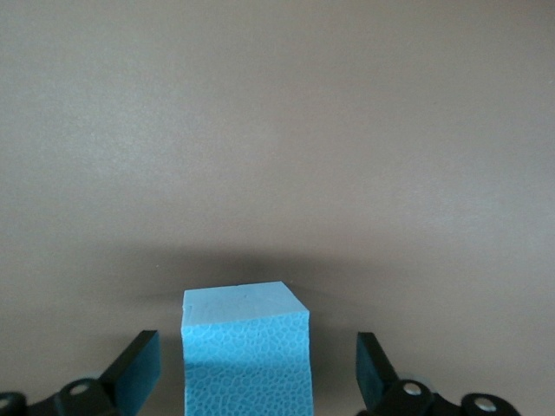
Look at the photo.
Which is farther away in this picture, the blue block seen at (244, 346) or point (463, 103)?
Point (463, 103), by depth.

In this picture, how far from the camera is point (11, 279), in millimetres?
Maybe 173 mm.

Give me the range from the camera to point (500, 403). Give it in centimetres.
I'd estimate 9.4 cm.

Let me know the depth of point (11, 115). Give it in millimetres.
Estimated at 168 mm.

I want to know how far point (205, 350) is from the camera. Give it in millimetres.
Roughly 136 mm.

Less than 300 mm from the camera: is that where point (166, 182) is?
yes

